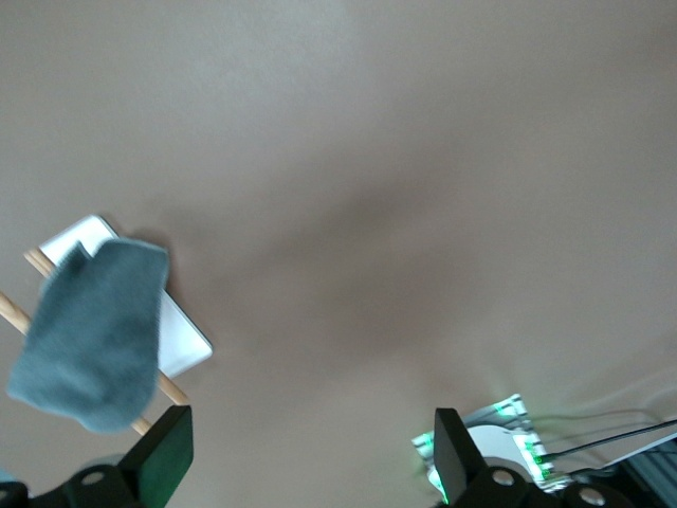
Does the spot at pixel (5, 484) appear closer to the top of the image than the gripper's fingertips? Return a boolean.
False
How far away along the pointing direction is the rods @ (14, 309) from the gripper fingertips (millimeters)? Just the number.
242
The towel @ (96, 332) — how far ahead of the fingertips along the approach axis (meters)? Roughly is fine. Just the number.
0.27
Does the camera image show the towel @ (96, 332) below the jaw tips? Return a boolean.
False
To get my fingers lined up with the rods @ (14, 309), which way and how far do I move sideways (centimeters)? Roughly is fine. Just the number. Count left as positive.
32
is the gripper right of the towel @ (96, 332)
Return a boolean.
True
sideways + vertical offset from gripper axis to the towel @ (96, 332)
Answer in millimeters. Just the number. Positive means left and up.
[255, -42]
